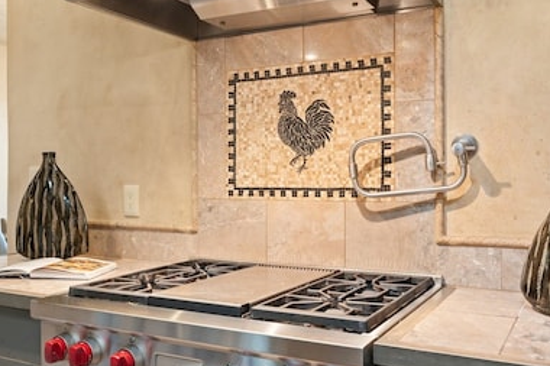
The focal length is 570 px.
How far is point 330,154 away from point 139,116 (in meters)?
0.76

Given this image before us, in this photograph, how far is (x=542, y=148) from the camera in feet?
4.68

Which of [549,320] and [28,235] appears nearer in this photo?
[549,320]

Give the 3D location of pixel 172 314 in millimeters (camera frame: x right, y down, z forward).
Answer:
(-214, 276, 1204)

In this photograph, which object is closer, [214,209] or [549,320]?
[549,320]

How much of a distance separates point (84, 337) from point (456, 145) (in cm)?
103

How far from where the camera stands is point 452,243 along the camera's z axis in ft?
4.96

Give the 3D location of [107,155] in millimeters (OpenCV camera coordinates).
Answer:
(-618, -102, 2118)

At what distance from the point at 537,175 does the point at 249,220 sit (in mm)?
841

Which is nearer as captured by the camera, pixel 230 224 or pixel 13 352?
pixel 13 352

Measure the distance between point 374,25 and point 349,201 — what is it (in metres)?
0.50

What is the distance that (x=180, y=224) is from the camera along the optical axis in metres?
1.96

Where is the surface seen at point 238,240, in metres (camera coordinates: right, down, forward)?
(-0.12, 0.19, 1.84)

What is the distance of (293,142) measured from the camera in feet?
5.67

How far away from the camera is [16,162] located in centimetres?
235

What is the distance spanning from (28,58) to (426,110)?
1620mm

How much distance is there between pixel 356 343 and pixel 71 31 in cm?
174

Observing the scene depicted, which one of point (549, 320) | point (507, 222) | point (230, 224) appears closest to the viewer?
point (549, 320)

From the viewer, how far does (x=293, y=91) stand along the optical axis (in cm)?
173

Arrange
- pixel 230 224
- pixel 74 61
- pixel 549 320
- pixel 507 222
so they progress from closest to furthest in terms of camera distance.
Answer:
pixel 549 320 < pixel 507 222 < pixel 230 224 < pixel 74 61

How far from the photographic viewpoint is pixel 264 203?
1779mm

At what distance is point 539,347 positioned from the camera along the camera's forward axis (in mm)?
964

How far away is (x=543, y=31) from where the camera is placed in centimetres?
142
